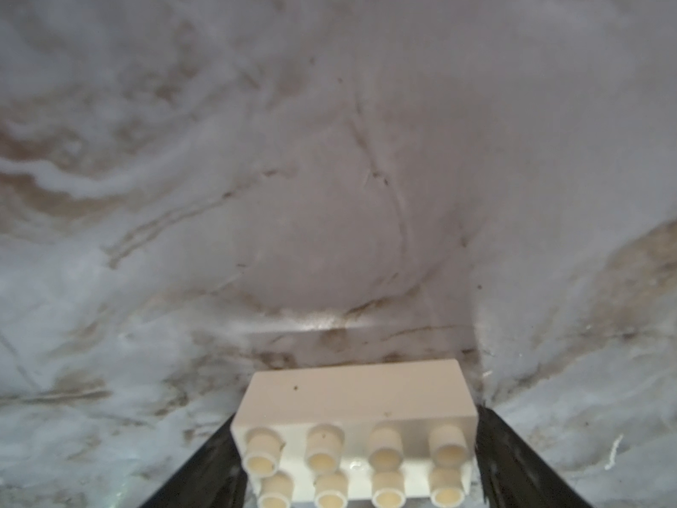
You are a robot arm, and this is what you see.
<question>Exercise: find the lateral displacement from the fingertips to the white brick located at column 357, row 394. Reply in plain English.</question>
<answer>For the white brick located at column 357, row 394: 0.2 centimeters to the left.</answer>
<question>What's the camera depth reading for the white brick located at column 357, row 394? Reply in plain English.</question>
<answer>7.9 centimeters, roughly.</answer>
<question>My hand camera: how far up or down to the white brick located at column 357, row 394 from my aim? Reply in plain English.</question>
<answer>I'd say 2.2 centimeters up.</answer>
